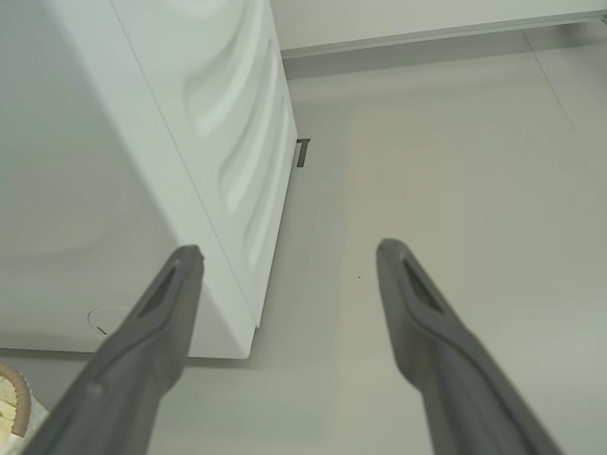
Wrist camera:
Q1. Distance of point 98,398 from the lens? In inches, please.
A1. 2.6

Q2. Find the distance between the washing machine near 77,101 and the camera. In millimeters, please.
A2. 245

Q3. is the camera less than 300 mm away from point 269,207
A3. nope

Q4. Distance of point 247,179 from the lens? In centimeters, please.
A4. 47.1

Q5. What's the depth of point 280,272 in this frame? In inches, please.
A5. 23.2

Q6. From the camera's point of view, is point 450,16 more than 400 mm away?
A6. yep

